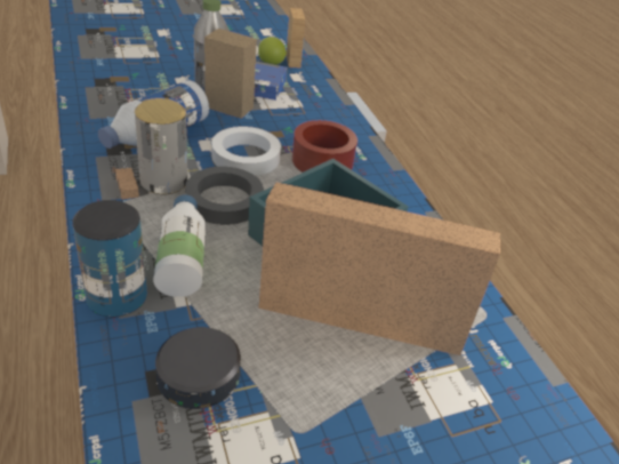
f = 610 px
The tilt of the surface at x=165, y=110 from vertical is 90°.
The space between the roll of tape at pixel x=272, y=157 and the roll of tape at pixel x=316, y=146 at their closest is 2.0 cm.
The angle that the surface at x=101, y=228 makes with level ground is 1°.
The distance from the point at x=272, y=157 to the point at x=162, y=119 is 19.5 cm.
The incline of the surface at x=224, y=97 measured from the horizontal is 90°.
